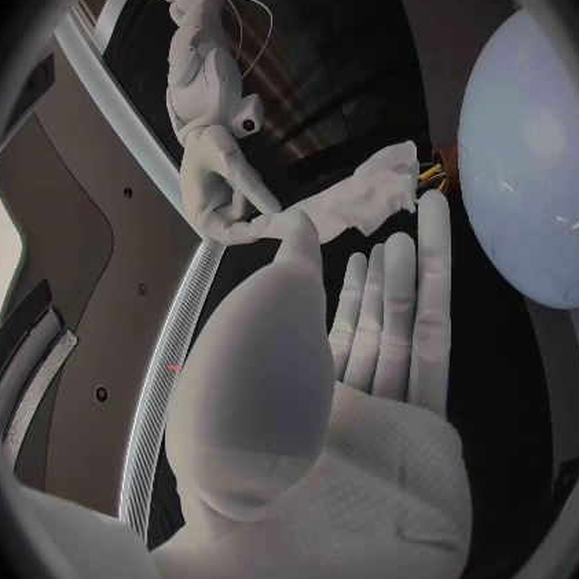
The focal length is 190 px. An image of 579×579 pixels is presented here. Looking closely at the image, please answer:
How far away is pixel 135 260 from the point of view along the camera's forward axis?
94.5cm

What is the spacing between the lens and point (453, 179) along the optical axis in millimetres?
254

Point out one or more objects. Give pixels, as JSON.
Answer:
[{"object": "mask", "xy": [367, 198]}]

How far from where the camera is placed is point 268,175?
1.24 metres

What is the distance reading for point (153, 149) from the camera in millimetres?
985

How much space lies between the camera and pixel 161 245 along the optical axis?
3.568 ft

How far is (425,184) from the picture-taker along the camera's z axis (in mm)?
310

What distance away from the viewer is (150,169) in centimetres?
98.8
